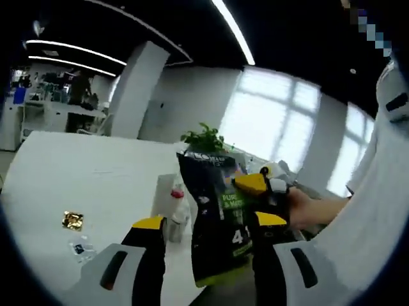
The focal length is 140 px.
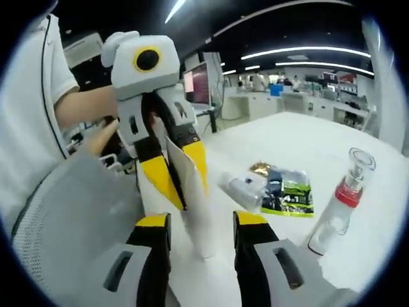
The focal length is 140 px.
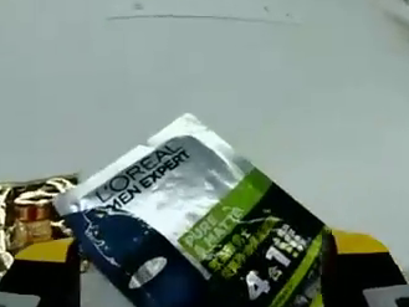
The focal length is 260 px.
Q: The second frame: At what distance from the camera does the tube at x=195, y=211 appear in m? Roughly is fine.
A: 0.1 meters
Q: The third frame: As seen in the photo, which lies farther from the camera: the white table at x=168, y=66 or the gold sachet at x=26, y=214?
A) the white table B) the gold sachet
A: A) the white table
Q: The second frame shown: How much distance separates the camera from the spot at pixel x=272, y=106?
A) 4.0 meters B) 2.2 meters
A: B) 2.2 meters
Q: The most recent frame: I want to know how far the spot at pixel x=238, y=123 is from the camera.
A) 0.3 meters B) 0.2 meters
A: B) 0.2 meters
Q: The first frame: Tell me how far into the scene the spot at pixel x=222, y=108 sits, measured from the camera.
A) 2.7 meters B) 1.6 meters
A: A) 2.7 meters
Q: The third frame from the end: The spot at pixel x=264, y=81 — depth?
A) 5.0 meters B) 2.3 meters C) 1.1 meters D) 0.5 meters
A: B) 2.3 meters
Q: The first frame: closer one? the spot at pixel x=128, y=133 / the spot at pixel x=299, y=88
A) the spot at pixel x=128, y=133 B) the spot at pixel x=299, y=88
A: B) the spot at pixel x=299, y=88
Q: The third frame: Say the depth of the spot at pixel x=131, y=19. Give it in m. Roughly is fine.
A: 0.3 meters
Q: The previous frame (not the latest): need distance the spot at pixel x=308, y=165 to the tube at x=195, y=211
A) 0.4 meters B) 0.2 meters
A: A) 0.4 meters
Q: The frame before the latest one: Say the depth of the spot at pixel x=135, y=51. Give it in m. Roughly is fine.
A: 0.1 meters
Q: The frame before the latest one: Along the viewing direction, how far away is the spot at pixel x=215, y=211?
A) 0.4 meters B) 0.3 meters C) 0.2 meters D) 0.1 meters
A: B) 0.3 meters
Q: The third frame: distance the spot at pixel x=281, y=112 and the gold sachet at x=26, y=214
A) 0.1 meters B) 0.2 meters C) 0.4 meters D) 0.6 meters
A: B) 0.2 meters
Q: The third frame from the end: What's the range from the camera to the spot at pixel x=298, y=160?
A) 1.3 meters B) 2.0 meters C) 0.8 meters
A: B) 2.0 meters
